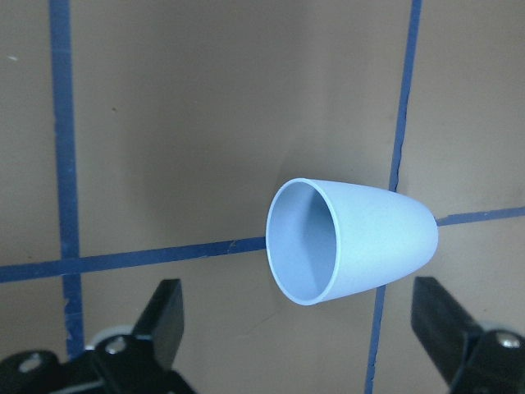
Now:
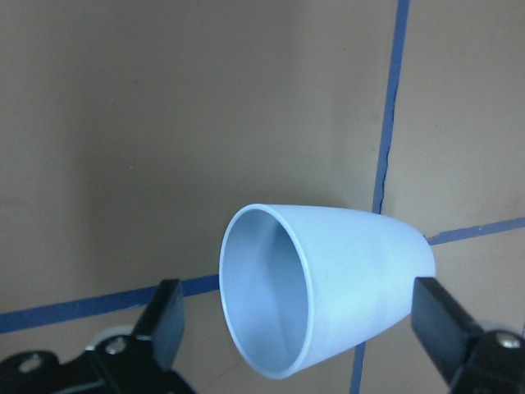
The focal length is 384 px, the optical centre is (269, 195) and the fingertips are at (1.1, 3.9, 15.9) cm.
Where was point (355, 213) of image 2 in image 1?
[376, 190]
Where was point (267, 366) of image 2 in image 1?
[300, 297]
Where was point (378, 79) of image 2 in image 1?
[393, 86]
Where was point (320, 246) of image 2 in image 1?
[348, 211]
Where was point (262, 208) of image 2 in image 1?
[303, 181]
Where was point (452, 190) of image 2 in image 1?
[458, 180]
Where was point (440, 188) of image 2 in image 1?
[447, 177]
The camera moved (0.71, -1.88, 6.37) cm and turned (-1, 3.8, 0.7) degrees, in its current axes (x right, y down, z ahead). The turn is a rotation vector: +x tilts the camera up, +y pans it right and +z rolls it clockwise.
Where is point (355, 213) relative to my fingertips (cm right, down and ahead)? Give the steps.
Match in image 1: (376, 190)
Lens distortion: small
With the camera's turn undone = (376, 190) rotated by (1, -3.8, -0.7) degrees = (349, 182)
Parallax in y = 182 - 213 = -31 px
Pixels from centre = 182 - 195 = -13 px
Depth = (focal length * move down - pixels from centre * move ahead) / parallax = (384 * (-1.88) - (-13) * 6.37) / (-31) = (-721.92 - (-82.81)) / (-31) = -639.11 / (-31) = 20.6 cm
Right of the camera = (x - centre x) * depth / focal length = (355 - 269) * 20.6 / 384 = 4.6 cm
Down from the camera = (y - centre y) * depth / focal length = (213 - 195) * 20.6 / 384 = 1.0 cm
Offset = (right, down, depth) - fingertips = (4.6, 1.0, 20.6) - (1.1, 3.9, 15.9) = (3.5, -2.9, 4.7) cm
Between the fingers? no
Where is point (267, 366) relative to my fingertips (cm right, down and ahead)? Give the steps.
Match in image 1: (300, 297)
Lens distortion: small
With the camera's turn undone = (300, 297) rotated by (1, -3.8, -0.7) degrees = (276, 289)
Parallax in y = 289 - 366 = -77 px
Pixels from centre = 289 - 195 = 94 px
Depth = (focal length * move down - pixels from centre * move ahead) / parallax = (384 * (-1.88) - 94 * 6.37) / (-77) = (-721.92 - 598.78) / (-77) = -1320.7 / (-77) = 17.2 cm
Right of the camera = (x - centre x) * depth / focal length = (267 - 269) * 17.2 / 384 = -0.1 cm
Down from the camera = (y - centre y) * depth / focal length = (366 - 195) * 17.2 / 384 = 7.7 cm
Offset = (right, down, depth) - fingertips = (-0.1, 7.7, 17.2) - (1.1, 3.9, 15.9) = (-1.2, 3.8, 1.3) cm
Between the fingers? no
